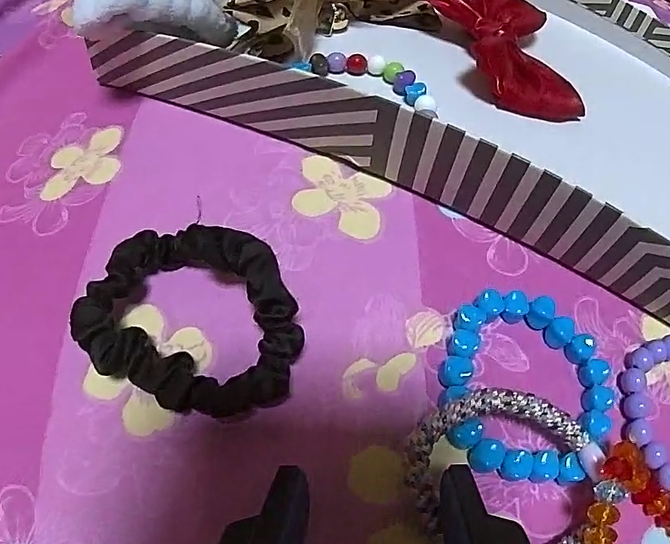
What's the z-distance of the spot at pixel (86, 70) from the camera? Depth: 21.9 centimeters.
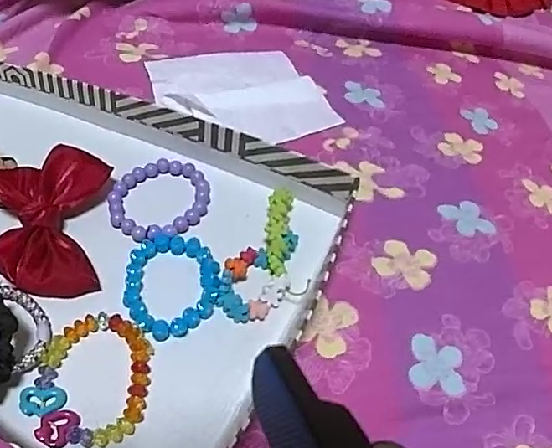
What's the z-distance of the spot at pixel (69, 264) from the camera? Depth: 27.1 centimeters.
